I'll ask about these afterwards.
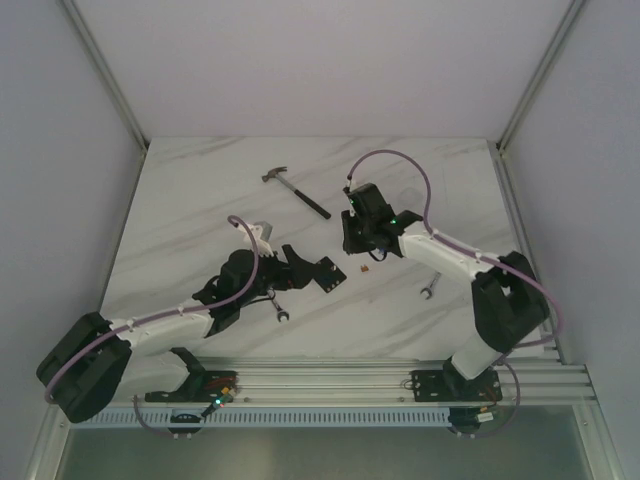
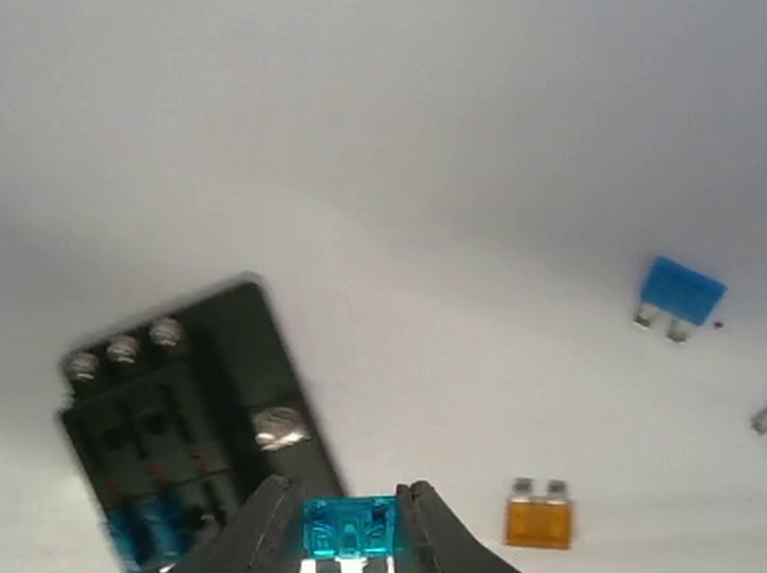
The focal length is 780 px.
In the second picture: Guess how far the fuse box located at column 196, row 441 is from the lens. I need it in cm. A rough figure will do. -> 22
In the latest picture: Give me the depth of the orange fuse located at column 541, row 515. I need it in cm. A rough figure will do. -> 22
